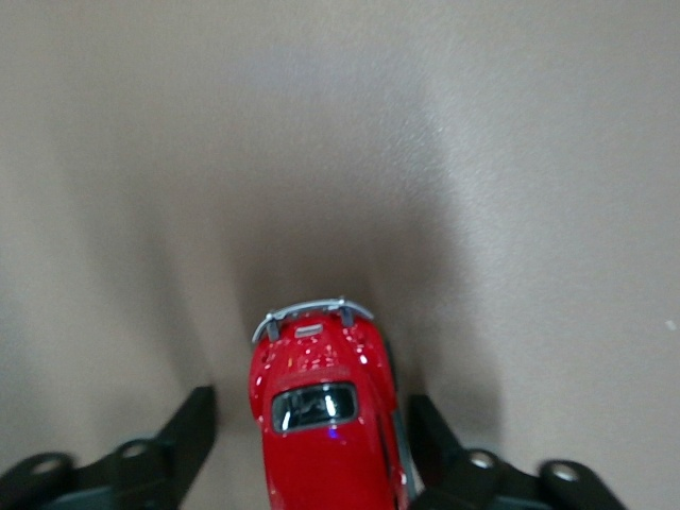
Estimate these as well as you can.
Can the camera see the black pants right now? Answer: no
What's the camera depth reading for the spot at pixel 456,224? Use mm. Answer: 134
